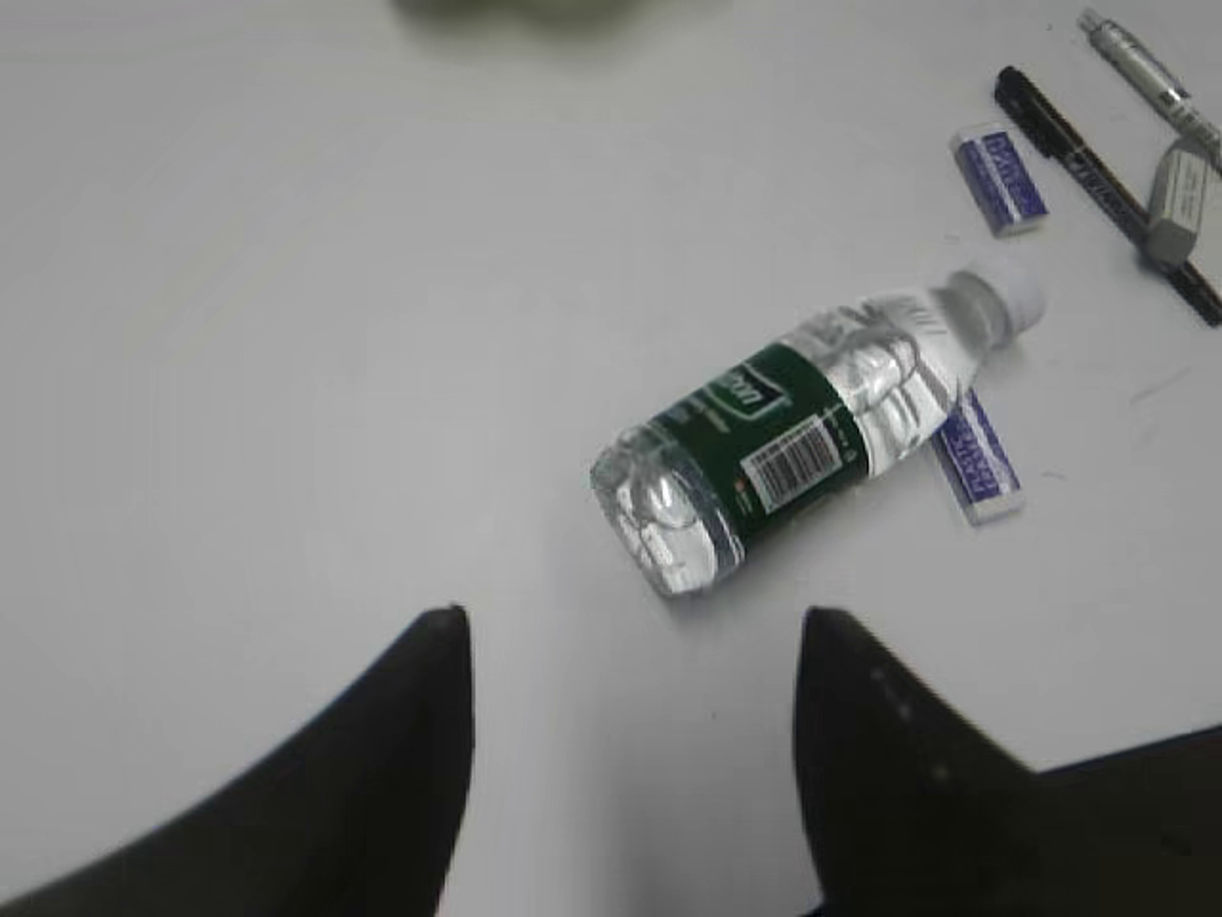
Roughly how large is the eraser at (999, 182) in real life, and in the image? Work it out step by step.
Physical span: about 5.0 cm
Opposite edges: (972, 129), (1025, 230)
Span in the image = sqrt((1025 - 972)^2 + (230 - 129)^2) = 114 px
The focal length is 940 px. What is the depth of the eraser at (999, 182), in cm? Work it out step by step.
Distance from the camera = focal length * physical span / span in the image = 940 * 5.0 / 114 = 41.2 cm
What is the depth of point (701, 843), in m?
0.311
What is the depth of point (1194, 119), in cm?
40.1
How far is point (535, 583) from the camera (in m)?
0.342
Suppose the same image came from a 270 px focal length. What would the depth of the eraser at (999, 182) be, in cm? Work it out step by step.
Distance from the camera = focal length * physical span / span in the image = 270 * 5.0 / 114 = 11.8 cm
